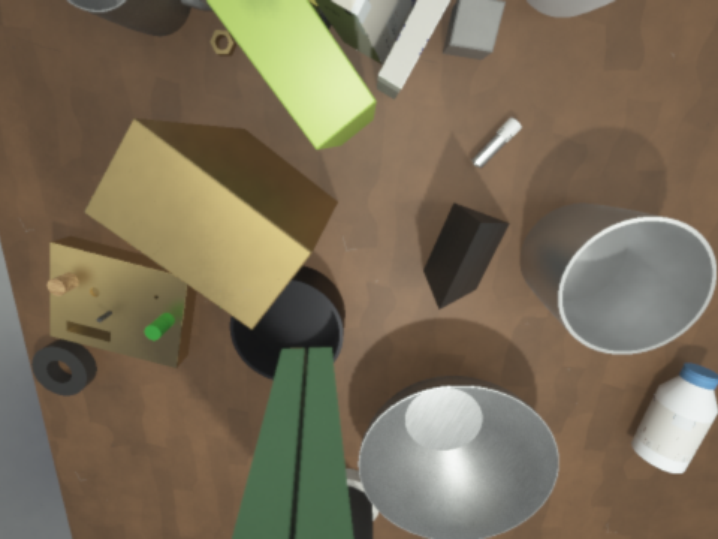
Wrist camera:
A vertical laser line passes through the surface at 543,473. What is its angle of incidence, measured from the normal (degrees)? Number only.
74
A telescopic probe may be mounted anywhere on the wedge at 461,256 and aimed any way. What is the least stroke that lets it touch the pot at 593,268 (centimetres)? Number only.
2.2
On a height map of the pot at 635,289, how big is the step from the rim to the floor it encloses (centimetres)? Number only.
9.8
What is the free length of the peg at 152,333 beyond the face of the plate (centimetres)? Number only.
3.1
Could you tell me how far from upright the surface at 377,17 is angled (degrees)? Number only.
12
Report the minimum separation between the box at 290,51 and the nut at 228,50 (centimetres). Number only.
4.3
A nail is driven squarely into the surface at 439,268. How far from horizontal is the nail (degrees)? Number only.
0
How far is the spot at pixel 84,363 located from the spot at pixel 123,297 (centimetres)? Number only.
12.3
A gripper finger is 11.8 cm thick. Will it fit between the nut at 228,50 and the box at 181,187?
no
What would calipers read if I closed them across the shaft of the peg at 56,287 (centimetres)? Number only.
1.9
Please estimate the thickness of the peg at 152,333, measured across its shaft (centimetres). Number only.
1.7
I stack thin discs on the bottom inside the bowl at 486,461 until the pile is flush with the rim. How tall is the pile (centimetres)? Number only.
7.6
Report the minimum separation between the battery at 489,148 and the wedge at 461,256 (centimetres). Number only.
3.9
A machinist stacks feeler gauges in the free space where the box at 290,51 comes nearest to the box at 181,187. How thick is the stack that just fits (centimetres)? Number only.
4.6
